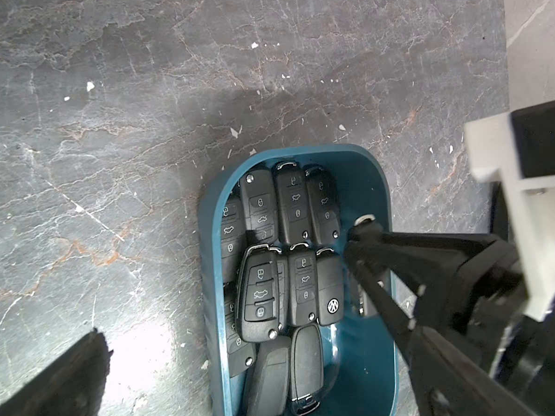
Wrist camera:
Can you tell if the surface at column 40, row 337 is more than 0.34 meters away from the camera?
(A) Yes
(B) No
B
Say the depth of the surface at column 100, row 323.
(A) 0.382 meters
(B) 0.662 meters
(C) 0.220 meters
C
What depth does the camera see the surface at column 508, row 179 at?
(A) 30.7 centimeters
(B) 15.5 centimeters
B
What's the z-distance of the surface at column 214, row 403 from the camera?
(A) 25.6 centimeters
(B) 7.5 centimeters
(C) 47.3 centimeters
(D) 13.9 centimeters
A
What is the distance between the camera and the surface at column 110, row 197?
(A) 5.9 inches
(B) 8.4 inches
B
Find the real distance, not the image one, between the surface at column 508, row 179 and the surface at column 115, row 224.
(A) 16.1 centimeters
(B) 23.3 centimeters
B
